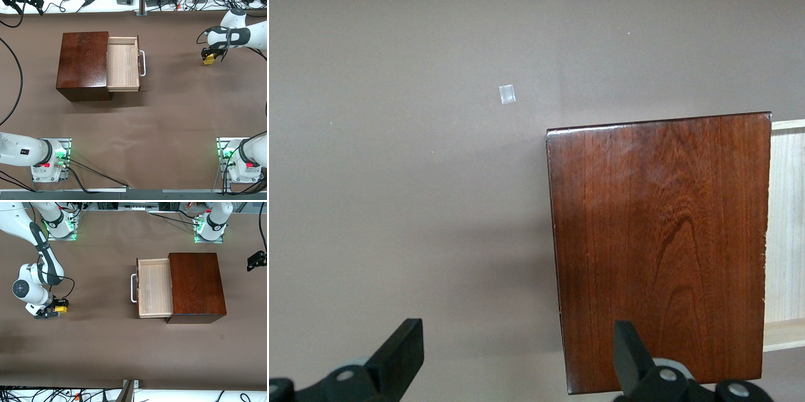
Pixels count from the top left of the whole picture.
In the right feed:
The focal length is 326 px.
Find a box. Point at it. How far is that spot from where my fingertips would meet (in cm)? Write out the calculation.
Where the fingertips would meet: pixel (519, 327), depth ~ 16.4 cm
Box: pixel (662, 252), depth ~ 38.9 cm
Ahead = object depth - fingertip depth = 38.9 - 16.4 = 22.5 cm
Right of the fingertips ~ 15.8 cm
Down from the fingertips ~ -0.5 cm
Total distance = sqrt(ahead**2 + right**2 + down**2) = sqrt(22.5**2 + 15.8**2 + (-0.5)**2) = 27.5 cm
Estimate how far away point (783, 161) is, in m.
0.46
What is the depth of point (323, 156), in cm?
56.9
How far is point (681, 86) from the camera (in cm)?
55.6
